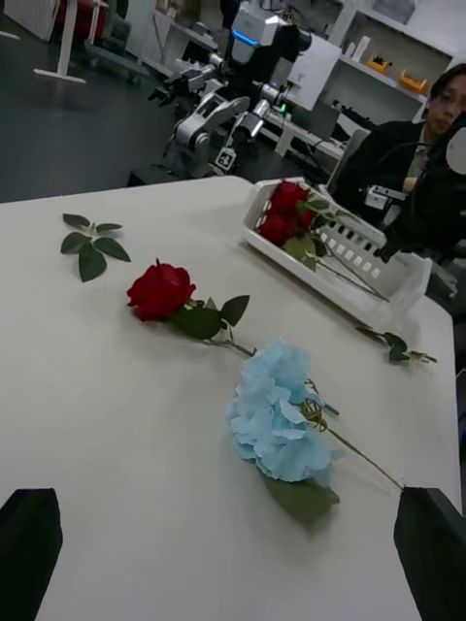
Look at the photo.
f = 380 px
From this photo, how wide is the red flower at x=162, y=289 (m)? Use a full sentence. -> To grasp the red flower at x=162, y=289, the gripper must open about 0.081 m.
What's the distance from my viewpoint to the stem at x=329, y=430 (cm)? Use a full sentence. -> The stem at x=329, y=430 has a depth from the camera of 43.4 cm.
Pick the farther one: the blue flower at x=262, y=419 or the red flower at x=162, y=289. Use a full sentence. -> Between the red flower at x=162, y=289 and the blue flower at x=262, y=419, the one that lies farther from the camera is the red flower.
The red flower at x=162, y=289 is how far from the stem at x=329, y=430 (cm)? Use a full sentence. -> The stem at x=329, y=430 and the red flower at x=162, y=289 sit about 25.1 cm from each other.
